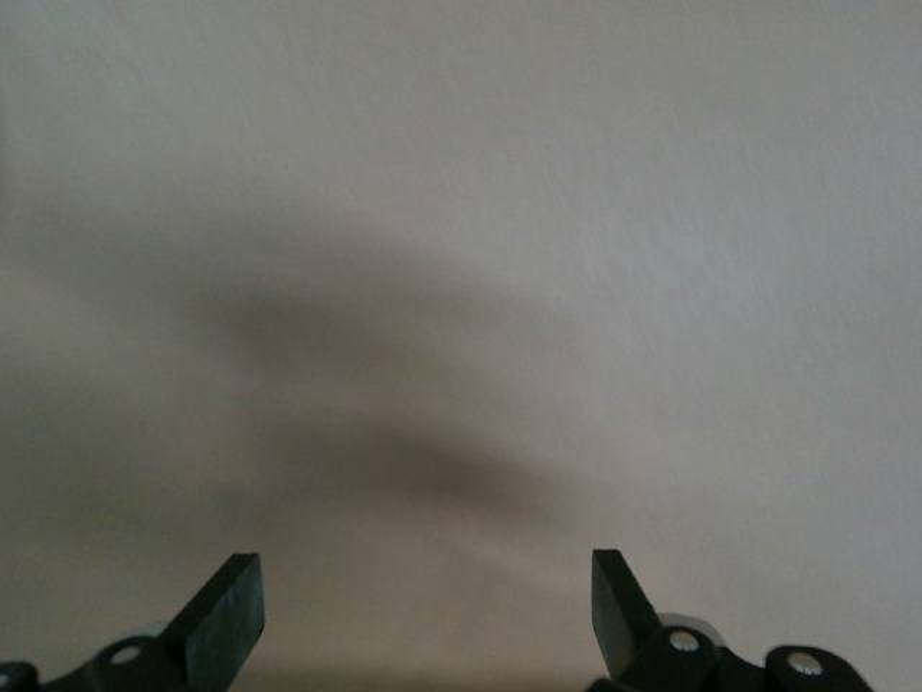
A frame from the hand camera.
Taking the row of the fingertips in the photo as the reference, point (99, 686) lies below it.
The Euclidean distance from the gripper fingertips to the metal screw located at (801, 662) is 3.8 in.
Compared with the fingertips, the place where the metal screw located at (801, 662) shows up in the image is lower.
